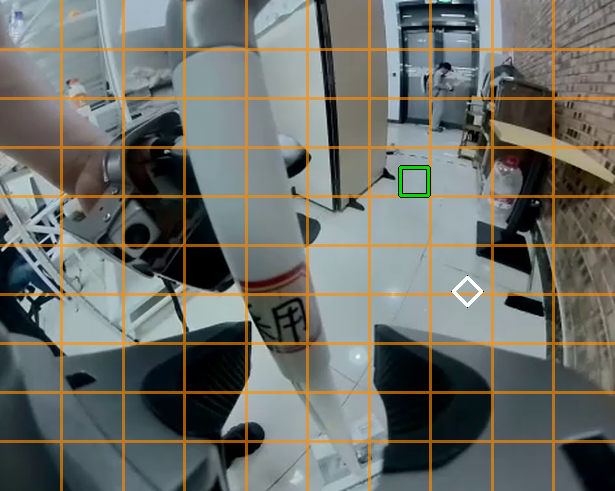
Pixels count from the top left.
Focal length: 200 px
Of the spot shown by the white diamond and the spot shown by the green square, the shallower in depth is the spot shown by the white diamond.
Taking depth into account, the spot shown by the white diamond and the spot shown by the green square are 1.28m apart.
